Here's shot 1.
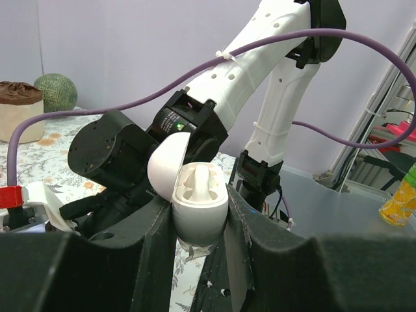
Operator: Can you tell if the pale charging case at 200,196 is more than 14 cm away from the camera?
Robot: no
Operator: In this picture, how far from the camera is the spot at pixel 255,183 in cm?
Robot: 51.2 cm
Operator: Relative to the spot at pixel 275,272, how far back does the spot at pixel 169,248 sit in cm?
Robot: 5.8 cm
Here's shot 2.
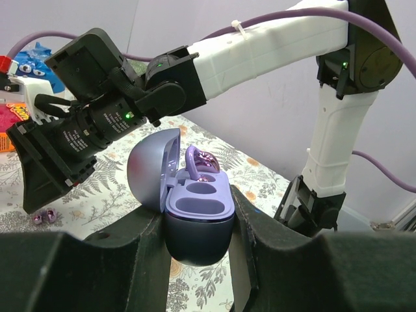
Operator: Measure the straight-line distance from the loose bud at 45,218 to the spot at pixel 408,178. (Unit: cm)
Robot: 83.0 cm
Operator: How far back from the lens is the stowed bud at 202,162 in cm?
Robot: 13.2 cm
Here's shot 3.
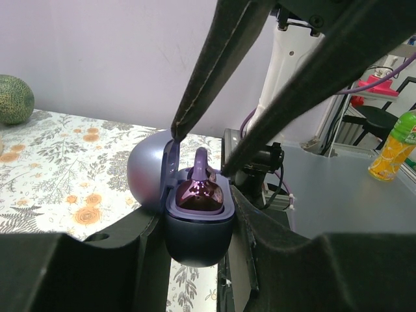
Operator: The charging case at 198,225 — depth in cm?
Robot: 8.8 cm
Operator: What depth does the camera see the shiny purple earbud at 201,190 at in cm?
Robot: 9.6 cm
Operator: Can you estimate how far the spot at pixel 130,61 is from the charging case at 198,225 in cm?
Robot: 71.4 cm
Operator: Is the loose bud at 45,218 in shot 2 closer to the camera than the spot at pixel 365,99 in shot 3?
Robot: yes
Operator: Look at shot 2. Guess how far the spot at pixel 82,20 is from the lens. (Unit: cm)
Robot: 73.7 cm
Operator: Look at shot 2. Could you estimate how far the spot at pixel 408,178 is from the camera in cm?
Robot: 66.6 cm
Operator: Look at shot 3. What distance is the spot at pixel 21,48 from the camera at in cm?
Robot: 71.1 cm
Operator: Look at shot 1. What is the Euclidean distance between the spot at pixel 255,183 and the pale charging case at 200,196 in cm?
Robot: 42.6 cm
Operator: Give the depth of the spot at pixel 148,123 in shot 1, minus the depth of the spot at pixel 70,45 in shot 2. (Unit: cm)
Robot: 62.0 cm
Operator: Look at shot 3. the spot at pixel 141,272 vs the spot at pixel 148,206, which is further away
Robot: the spot at pixel 148,206
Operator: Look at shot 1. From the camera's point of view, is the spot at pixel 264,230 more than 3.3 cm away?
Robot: yes
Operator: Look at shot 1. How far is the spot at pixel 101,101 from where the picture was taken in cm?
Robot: 88.1 cm
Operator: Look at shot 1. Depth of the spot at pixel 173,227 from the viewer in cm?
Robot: 12.1 cm
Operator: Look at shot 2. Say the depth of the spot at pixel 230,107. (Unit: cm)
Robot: 82.7 cm
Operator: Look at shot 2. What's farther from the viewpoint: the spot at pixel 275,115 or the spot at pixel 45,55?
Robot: the spot at pixel 275,115
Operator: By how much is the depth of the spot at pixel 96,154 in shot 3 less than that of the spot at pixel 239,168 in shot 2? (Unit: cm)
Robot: 10.2 cm
